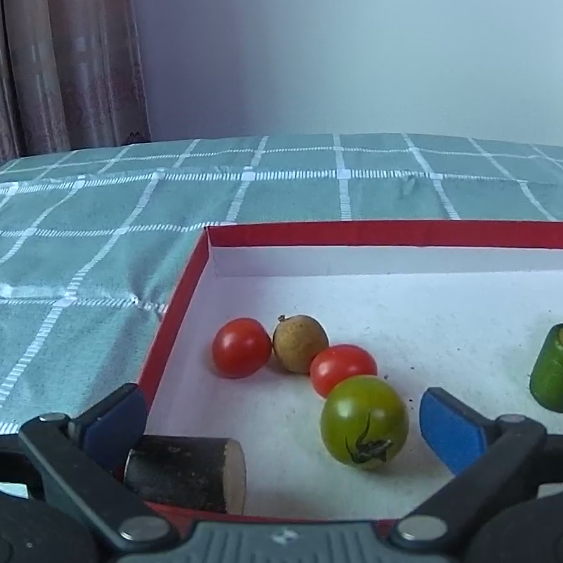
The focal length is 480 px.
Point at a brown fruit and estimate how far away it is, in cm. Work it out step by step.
Location: (298, 338)
Opposite edges: (280, 362), (313, 318)
Apparent size = √((313 − 280)² + (362 − 318)²) = 55 px
Physical size ≈ 2.5 cm
Depth = focal length × physical size ÷ apparent size = 480 × 2.5 ÷ 55 = 21.8 cm
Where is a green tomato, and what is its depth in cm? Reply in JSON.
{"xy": [362, 421], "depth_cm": 15.8}
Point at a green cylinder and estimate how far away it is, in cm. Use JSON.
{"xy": [560, 384], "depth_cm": 18.2}
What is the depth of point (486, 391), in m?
0.202
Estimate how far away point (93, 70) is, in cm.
106.9
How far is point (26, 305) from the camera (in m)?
0.278
